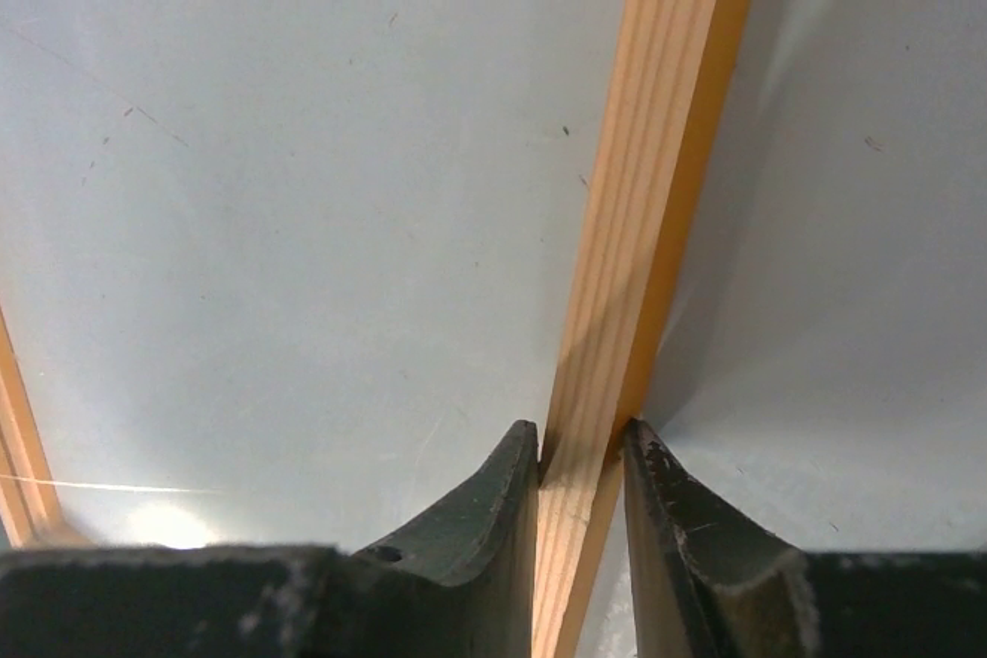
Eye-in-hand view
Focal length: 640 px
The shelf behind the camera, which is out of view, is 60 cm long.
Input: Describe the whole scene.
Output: A long wooden strip runs from the top of the view down between the dark fingers of a gripper. Behind it is a pale grey surface with small marks and scratches, and a bright reflection shows near the lower left. Another piece of wood is partly visible at the left edge.
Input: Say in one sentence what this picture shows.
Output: Two dark gripper fingers are positioned on either side of a light wooden strip that runs across a scuffed grey surface.
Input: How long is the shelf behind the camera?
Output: 60 cm
Input: In a straight line, how far is the wooden rail at (x=649, y=177) from the fingertips?
Output: I estimate 60mm.
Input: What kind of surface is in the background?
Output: A smooth, scuffed grey surface
